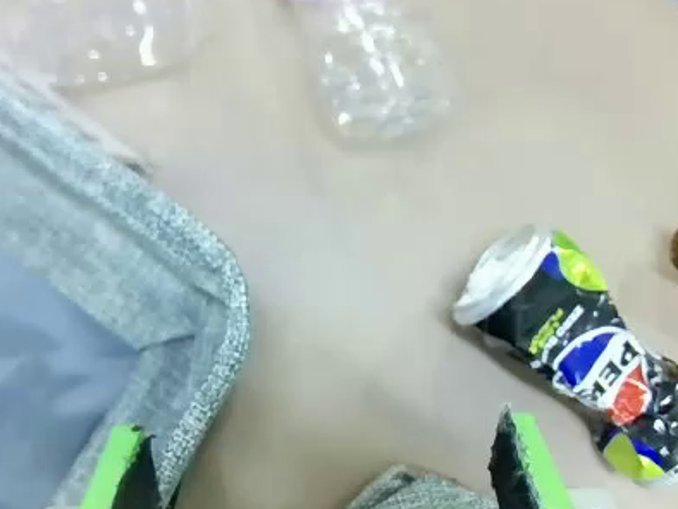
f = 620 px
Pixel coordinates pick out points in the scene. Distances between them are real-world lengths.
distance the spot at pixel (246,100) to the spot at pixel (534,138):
14.1cm
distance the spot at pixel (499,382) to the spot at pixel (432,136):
11.8cm
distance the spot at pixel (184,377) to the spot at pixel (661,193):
26.1cm
